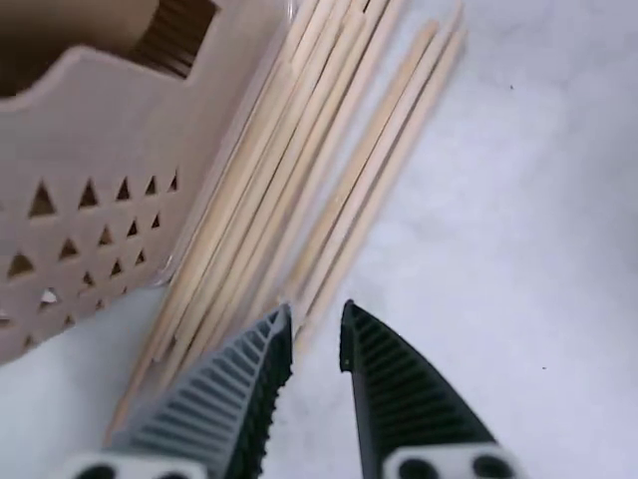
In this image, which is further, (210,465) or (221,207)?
(221,207)

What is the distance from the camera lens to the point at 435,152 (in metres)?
0.181

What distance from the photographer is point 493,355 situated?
0.190 m

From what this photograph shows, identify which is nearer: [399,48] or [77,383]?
[399,48]

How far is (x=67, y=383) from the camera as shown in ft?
0.755

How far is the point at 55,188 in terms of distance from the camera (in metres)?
0.103

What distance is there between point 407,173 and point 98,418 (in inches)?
7.69

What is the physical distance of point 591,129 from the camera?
171 millimetres

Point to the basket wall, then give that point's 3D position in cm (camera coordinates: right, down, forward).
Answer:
(91, 131), at (-5.3, -2.5, 10.4)

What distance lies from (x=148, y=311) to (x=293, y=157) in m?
0.103

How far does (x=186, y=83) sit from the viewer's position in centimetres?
13.2

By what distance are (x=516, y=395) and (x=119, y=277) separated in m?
0.166

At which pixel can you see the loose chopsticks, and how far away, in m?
(300, 170), 0.188 m

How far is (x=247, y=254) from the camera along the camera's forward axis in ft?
0.651

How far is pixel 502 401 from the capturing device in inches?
7.58

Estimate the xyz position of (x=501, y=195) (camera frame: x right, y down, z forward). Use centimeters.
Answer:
(7.3, -1.8, 18.0)

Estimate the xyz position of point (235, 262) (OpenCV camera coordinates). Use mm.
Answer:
(-37, 10, 200)

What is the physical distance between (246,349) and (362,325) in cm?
3.2

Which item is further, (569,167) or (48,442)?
(48,442)
